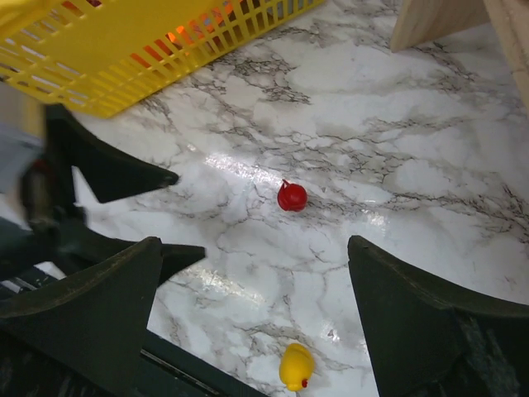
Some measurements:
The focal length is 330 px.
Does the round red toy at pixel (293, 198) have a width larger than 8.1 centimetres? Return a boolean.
False
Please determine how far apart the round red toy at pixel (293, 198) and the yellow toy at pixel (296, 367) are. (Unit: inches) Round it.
8 inches
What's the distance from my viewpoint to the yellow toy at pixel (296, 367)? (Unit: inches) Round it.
15 inches
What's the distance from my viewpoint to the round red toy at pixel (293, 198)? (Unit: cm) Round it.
39 centimetres
